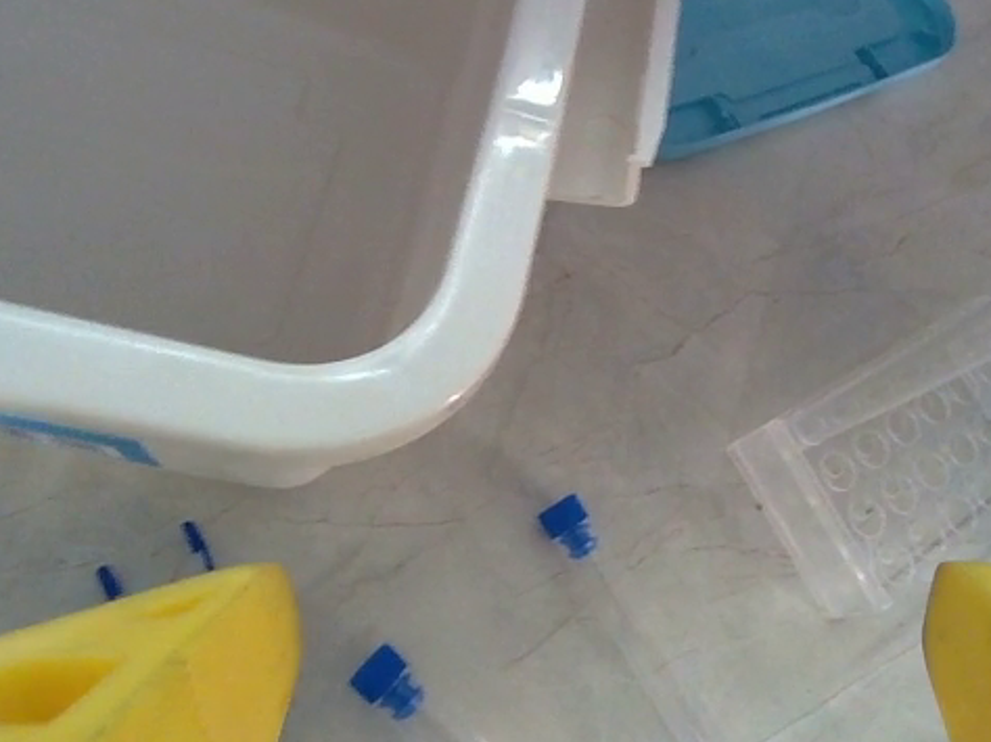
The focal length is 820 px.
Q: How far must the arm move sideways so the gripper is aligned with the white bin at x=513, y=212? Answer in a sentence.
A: My estimate is 0.016 m left.
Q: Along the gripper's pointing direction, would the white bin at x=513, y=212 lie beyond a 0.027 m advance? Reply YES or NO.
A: YES
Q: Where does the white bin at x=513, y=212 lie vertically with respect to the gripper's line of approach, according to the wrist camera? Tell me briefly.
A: Around 0.025 m up, I think.
